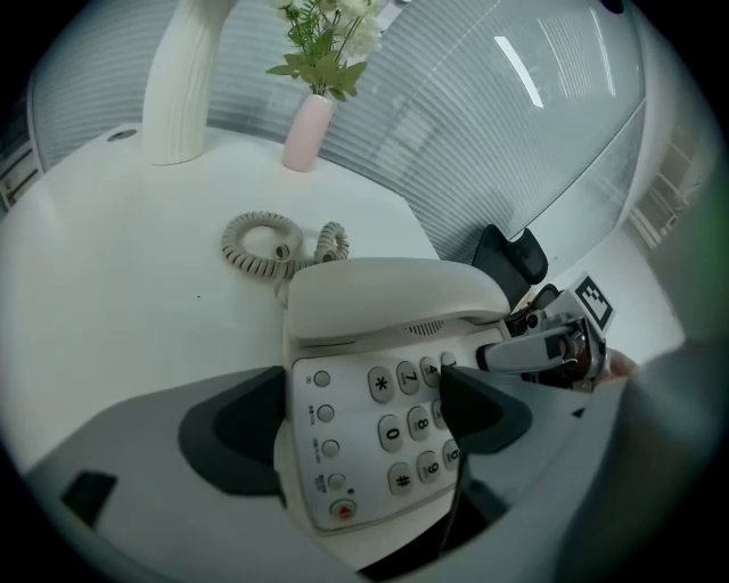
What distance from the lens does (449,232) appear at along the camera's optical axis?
0.680 meters

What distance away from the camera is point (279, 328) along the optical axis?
0.404 ft

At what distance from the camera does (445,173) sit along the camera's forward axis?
0.446 m

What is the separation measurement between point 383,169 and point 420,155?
0.114 meters

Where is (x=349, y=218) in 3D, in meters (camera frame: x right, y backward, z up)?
(-0.024, -0.243, 0.106)

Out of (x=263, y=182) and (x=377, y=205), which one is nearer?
(x=263, y=182)

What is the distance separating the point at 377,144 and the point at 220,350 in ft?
1.632

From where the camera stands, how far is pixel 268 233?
0.159 m

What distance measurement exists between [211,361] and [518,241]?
1.064 meters

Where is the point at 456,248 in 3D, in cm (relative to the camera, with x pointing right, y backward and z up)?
(45.1, -78.4, 20.3)

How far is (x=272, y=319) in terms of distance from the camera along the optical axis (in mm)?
124

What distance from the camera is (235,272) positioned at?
12.4 centimetres

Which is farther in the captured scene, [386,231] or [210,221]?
[386,231]

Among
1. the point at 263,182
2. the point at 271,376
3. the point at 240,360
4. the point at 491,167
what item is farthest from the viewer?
the point at 491,167

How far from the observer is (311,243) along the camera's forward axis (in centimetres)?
18.2

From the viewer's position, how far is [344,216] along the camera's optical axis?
0.239 m

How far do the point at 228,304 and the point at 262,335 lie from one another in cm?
3.6
